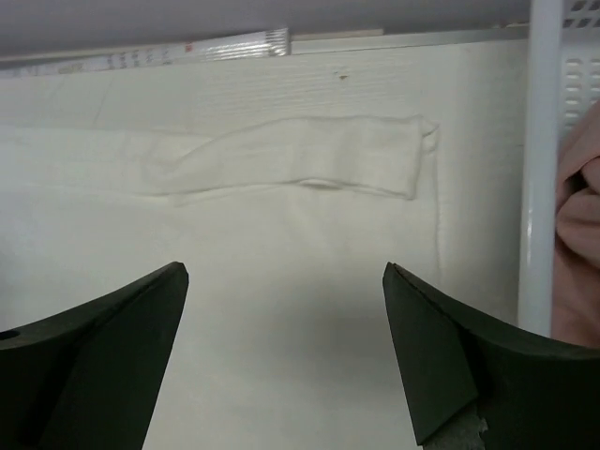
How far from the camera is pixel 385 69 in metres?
0.285

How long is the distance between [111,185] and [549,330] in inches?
12.87

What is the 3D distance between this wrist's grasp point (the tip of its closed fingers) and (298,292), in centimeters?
14.0

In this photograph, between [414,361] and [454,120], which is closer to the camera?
[414,361]

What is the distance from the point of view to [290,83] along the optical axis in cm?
29.6

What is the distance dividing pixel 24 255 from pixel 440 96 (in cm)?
37.8

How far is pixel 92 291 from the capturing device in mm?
313

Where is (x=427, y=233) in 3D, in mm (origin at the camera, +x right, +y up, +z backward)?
(94, -2, -273)

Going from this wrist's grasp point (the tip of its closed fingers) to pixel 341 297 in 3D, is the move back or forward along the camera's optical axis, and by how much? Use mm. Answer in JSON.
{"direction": "forward", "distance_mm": 131}

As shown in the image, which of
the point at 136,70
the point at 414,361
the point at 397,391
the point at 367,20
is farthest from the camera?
the point at 136,70

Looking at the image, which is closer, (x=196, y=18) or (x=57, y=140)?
(x=196, y=18)

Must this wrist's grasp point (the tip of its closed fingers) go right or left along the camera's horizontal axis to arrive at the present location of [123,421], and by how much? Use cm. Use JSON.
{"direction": "left", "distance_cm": 4.1}

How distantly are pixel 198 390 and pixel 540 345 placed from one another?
279mm

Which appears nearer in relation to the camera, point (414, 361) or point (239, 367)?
point (414, 361)

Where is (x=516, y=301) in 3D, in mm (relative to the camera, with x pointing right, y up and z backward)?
(155, -51, -261)

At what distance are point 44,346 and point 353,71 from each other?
281 mm

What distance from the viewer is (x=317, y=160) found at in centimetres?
28.9

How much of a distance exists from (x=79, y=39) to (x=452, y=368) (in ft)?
1.299

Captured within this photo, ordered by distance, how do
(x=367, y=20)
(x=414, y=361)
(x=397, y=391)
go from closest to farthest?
1. (x=414, y=361)
2. (x=397, y=391)
3. (x=367, y=20)

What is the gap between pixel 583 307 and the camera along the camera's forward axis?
18.3cm

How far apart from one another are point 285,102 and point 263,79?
0.028 m

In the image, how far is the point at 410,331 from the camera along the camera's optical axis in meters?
0.115

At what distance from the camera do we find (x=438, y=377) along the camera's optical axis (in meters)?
0.092

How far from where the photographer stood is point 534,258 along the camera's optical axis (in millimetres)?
168

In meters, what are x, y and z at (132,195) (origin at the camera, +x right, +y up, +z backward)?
(-0.143, 0.030, -0.312)

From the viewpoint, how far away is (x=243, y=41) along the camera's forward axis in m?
0.309

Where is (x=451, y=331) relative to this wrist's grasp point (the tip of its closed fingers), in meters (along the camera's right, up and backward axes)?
(0.041, -0.007, 0.065)
